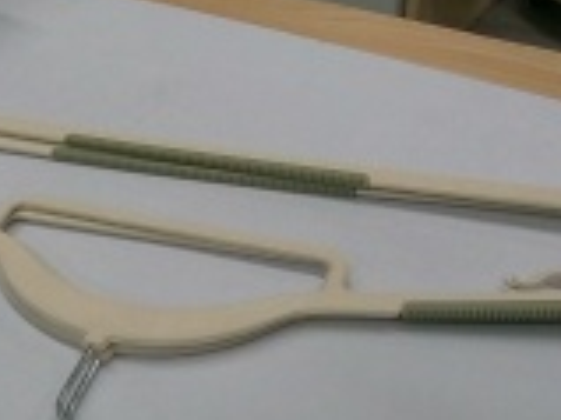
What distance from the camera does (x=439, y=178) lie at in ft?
1.16

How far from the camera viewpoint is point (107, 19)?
0.51m

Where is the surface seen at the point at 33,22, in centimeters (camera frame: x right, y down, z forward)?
(-16.4, -12.3, 50.4)

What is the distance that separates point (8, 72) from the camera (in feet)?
1.47

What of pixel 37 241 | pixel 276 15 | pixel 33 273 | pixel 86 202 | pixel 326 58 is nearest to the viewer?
pixel 33 273

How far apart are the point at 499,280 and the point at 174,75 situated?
223 millimetres

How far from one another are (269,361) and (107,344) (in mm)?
59

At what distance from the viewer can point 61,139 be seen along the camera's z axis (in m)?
0.38

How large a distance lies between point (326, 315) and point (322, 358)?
0.063ft

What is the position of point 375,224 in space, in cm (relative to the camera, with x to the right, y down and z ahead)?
(3.9, 0.7, 33.5)

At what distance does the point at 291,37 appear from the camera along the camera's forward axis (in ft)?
1.57

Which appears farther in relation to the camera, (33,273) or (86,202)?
(86,202)

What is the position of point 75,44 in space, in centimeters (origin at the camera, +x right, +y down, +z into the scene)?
(-12.8, -10.3, 47.7)

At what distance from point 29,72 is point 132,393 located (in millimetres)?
257

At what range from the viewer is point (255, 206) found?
345 mm

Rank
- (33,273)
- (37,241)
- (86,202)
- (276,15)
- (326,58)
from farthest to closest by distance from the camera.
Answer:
(276,15), (326,58), (86,202), (37,241), (33,273)

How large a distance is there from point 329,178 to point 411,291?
72mm

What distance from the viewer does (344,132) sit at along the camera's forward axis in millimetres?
392

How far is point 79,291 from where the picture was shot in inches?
11.57

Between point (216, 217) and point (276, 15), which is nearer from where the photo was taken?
point (216, 217)

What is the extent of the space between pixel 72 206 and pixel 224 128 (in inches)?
3.75

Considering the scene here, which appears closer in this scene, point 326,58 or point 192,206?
point 192,206

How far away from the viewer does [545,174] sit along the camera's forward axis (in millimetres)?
363
